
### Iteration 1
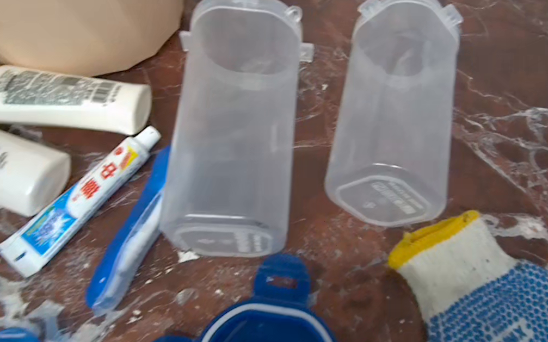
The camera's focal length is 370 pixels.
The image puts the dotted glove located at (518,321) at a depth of 211mm.

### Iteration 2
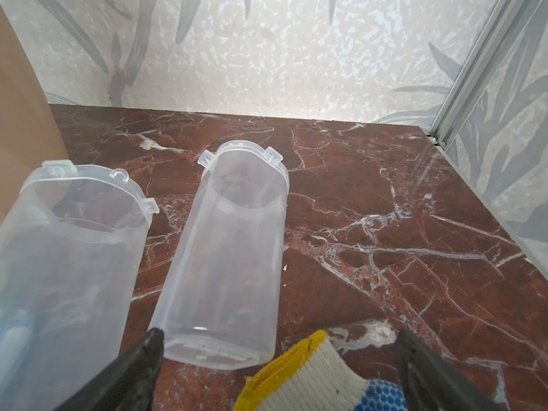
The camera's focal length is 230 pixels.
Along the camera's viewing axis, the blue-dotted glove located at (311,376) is 144mm out.
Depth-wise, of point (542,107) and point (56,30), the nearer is point (542,107).
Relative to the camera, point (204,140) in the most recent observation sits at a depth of 347mm.
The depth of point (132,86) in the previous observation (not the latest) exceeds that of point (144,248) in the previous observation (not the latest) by 39mm.
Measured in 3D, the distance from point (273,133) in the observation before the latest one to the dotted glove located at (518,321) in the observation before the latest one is 185mm.
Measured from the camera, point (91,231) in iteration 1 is 248mm away.
